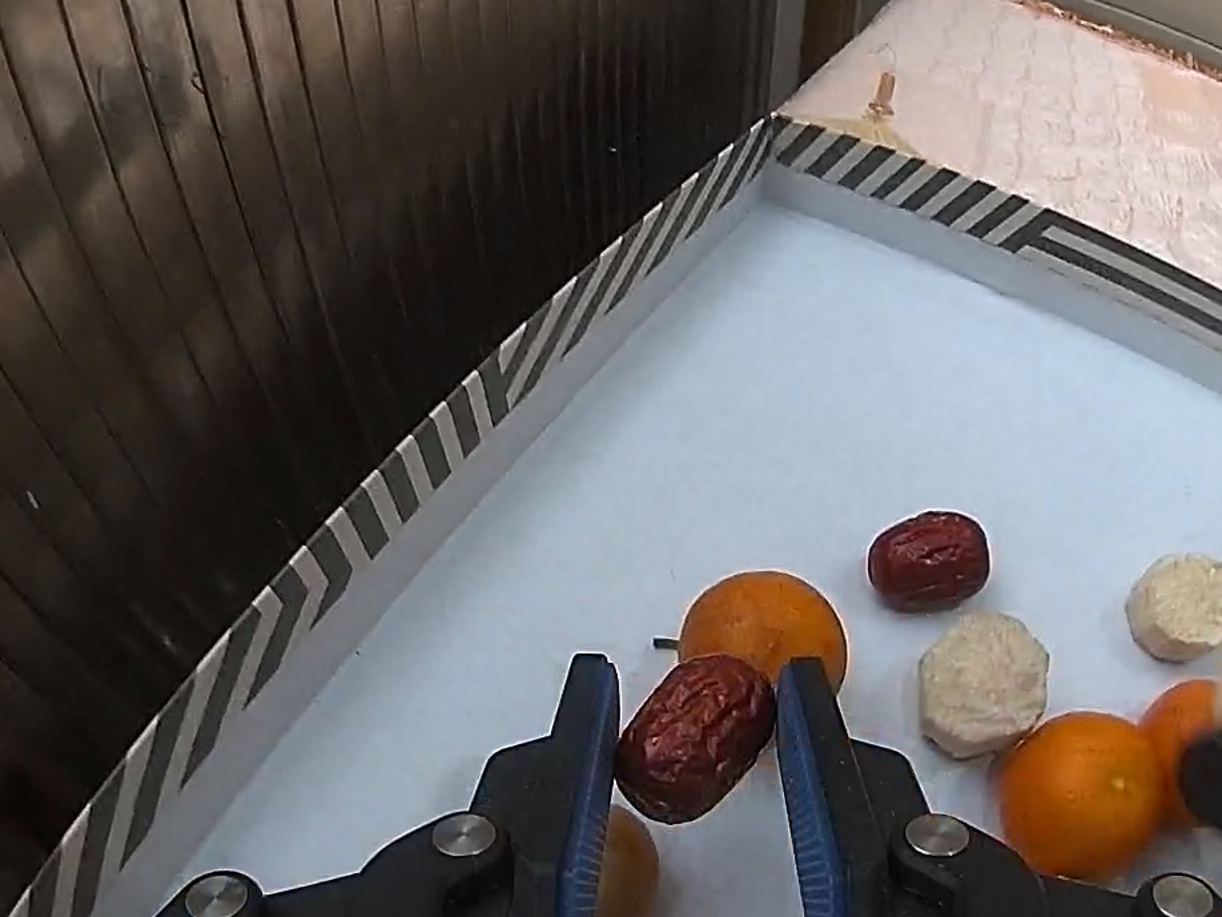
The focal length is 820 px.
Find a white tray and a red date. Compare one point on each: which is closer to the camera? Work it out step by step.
White tray: at (839, 337), depth: about 23.7 cm
Red date: at (706, 722), depth: about 11.3 cm
Depths: 11.3 < 23.7
Answer: red date
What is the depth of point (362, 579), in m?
0.162
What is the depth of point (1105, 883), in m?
0.131
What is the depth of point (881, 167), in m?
0.249
